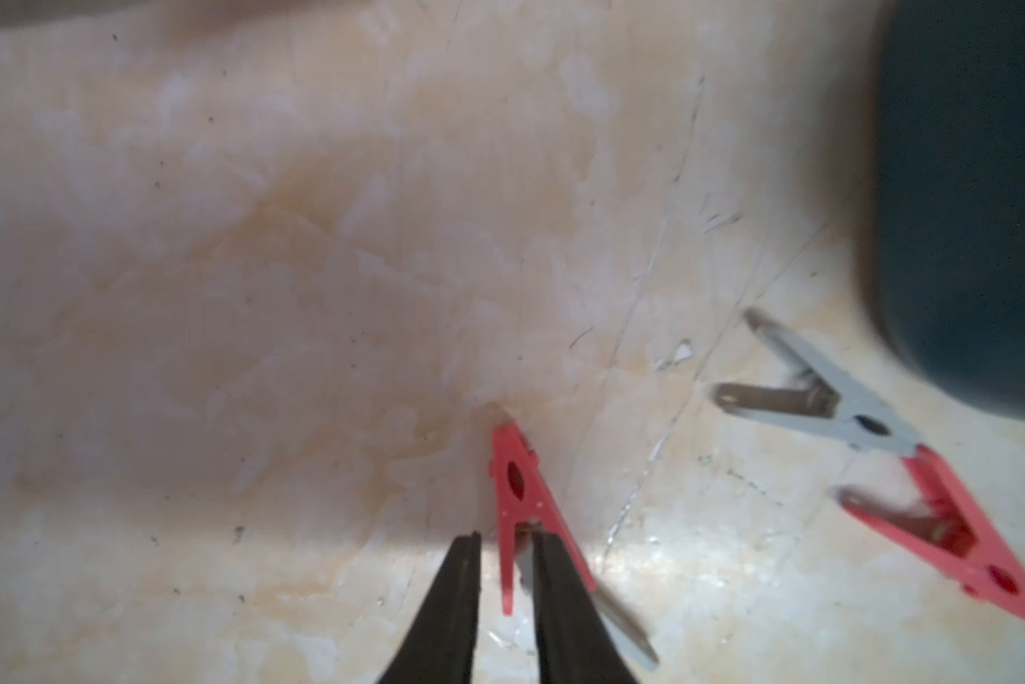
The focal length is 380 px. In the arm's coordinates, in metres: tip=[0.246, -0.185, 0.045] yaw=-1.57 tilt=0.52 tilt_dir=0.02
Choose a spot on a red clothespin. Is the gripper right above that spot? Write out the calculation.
Red clothespin: at (525, 502)
Spot straight below the gripper: (503, 508)
Gap right in the image ≈ 0.007 m
Gap up in the image ≈ 0.002 m
Image right, in the arm's axes = (cos(yaw), sin(yaw)) = (cos(-1.57), sin(-1.57)) = (0.001, -1.000)
Image up, in the arm's axes = (-sin(yaw), cos(yaw)) = (1.000, 0.001)
Move = gap right × image right + gap up × image up = 0.007 × (0.001, -1.000) + 0.002 × (1.000, 0.001) = (0.002, -0.007) m
New position = tip + move = (0.246, -0.185) + (0.002, -0.007) = (0.248, -0.192) m
Length of the move = √(0.002² + (-0.007)²) = 0.007 m
Lined up (within 0.02 m)? 0.007 < 0.02, so yes
